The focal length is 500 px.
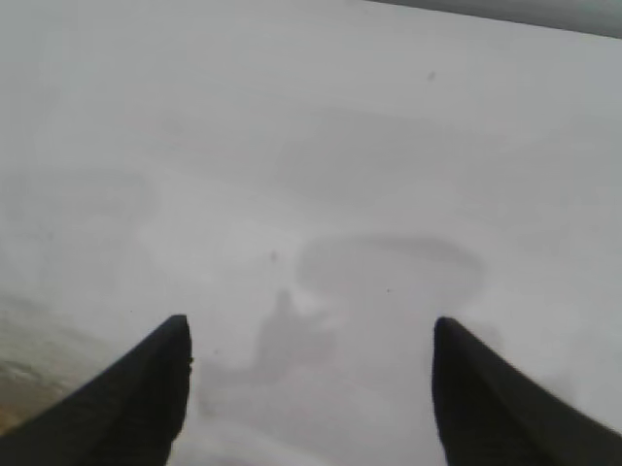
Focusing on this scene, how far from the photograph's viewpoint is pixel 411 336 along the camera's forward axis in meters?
0.221

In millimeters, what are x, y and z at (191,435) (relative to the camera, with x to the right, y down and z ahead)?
(-55, 96, 227)

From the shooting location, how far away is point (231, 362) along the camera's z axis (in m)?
0.230

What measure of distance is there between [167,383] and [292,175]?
15.3 cm

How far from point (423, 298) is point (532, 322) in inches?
1.82

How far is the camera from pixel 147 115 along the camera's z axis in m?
0.262

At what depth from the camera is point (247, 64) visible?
0.260 metres

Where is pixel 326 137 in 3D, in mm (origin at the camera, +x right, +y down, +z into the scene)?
(6, -42, 245)

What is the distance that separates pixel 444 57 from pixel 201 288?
16.3 centimetres

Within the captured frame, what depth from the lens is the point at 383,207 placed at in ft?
0.769

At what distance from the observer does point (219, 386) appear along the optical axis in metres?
0.229

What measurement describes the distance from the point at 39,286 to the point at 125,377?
0.192 metres

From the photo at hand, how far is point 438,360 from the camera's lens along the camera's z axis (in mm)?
115

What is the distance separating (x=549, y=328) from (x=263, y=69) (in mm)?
182

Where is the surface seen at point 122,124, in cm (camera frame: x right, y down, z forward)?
(-10.0, -5.1, 26.3)

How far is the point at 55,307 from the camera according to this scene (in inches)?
9.79

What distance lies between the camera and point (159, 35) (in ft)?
0.888

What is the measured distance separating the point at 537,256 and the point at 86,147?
0.748ft
